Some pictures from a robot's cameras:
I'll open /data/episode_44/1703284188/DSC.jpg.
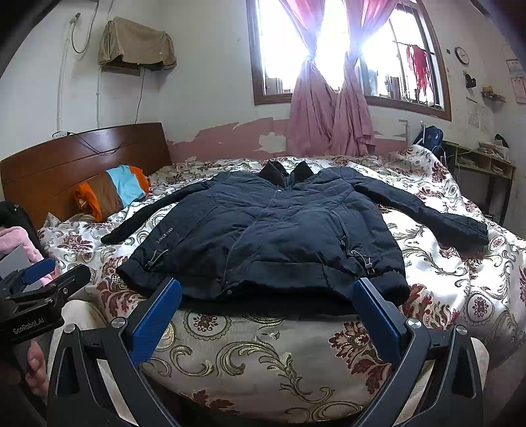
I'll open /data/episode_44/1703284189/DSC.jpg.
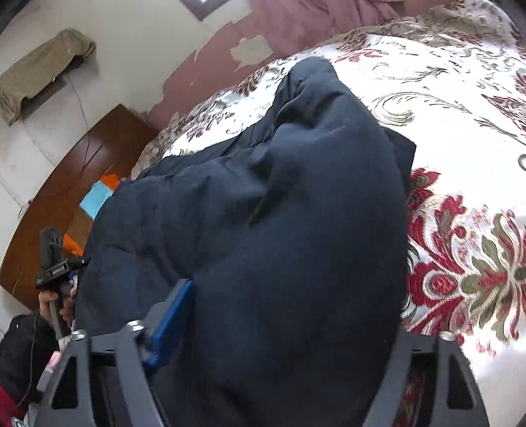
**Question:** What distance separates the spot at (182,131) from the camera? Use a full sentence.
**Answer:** The distance between the lens and the spot at (182,131) is 982 mm.

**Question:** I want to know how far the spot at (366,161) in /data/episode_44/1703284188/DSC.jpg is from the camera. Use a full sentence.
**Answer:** The z-distance from the camera to the spot at (366,161) in /data/episode_44/1703284188/DSC.jpg is 1126 mm.

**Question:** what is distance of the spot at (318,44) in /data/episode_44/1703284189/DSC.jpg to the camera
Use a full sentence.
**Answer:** Measured from the camera, the spot at (318,44) in /data/episode_44/1703284189/DSC.jpg is 726 mm away.

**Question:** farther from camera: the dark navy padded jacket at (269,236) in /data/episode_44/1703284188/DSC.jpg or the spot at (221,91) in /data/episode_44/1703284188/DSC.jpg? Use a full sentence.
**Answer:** In terms of distance to the camera, between the dark navy padded jacket at (269,236) in /data/episode_44/1703284188/DSC.jpg and the spot at (221,91) in /data/episode_44/1703284188/DSC.jpg the larger belongs to the spot at (221,91) in /data/episode_44/1703284188/DSC.jpg.

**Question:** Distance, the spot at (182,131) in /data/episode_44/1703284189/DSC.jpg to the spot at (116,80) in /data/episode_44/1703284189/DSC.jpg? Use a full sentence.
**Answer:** The actual distance between the spot at (182,131) in /data/episode_44/1703284189/DSC.jpg and the spot at (116,80) in /data/episode_44/1703284189/DSC.jpg is close to 878 mm.

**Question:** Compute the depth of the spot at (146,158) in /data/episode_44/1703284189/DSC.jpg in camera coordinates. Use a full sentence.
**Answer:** From where the picture was taken, the spot at (146,158) in /data/episode_44/1703284189/DSC.jpg is about 1189 mm away.

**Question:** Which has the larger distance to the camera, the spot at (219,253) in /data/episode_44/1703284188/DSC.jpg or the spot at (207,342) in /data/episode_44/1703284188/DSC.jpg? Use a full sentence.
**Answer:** Comparing the spot at (219,253) in /data/episode_44/1703284188/DSC.jpg with the spot at (207,342) in /data/episode_44/1703284188/DSC.jpg, the object at greater depth is the spot at (219,253) in /data/episode_44/1703284188/DSC.jpg.

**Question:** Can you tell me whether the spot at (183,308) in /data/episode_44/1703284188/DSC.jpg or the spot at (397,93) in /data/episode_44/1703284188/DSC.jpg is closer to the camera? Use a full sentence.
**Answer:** Between the spot at (183,308) in /data/episode_44/1703284188/DSC.jpg and the spot at (397,93) in /data/episode_44/1703284188/DSC.jpg, the one closer to the camera is the spot at (183,308) in /data/episode_44/1703284188/DSC.jpg.

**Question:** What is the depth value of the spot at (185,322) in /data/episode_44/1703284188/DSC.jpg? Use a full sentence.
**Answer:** Measured from the camera, the spot at (185,322) in /data/episode_44/1703284188/DSC.jpg is 279 mm away.

